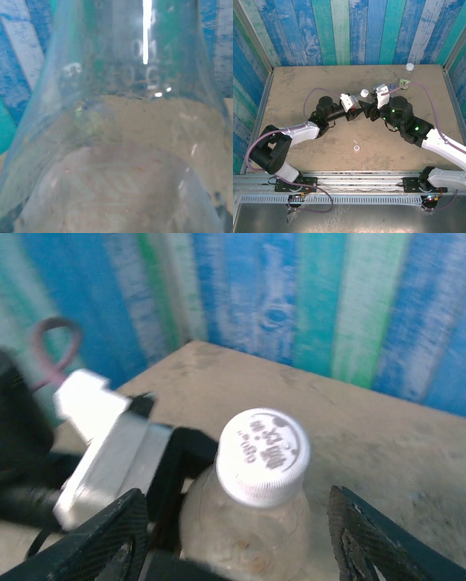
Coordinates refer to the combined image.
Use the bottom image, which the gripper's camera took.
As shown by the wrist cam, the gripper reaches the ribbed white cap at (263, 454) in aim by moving up.
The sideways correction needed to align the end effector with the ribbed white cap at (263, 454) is eight millimetres right.
